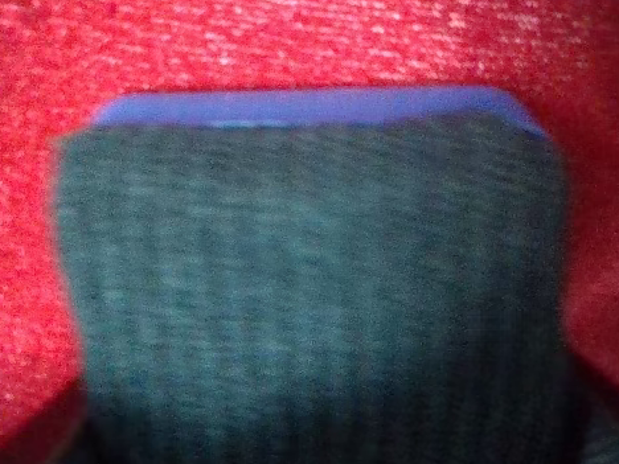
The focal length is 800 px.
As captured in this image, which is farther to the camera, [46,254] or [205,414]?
[46,254]

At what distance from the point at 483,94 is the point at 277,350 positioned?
4.3cm

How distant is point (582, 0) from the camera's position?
96 mm

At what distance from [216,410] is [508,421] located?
0.031m

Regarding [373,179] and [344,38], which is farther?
[344,38]

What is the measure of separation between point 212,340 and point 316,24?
0.042 meters

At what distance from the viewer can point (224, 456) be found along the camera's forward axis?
84mm

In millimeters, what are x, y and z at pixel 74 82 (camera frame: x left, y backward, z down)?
(30, -101, -19)

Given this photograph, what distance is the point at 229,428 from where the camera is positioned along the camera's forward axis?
0.083m

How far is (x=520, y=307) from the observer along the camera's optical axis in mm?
80

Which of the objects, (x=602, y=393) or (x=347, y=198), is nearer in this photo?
(x=347, y=198)

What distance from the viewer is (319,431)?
0.082 meters

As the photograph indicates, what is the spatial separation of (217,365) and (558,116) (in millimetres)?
55

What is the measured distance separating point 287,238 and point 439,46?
38 millimetres

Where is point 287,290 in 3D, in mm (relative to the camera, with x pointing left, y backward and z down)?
(2, -77, 6)

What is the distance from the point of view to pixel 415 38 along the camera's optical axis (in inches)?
3.87

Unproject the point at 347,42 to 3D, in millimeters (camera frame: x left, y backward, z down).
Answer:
(-5, -99, -23)

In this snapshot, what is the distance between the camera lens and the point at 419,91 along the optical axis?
10.0 centimetres

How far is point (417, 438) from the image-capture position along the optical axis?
83 millimetres

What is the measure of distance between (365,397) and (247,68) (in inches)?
1.73

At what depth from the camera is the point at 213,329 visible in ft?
0.258
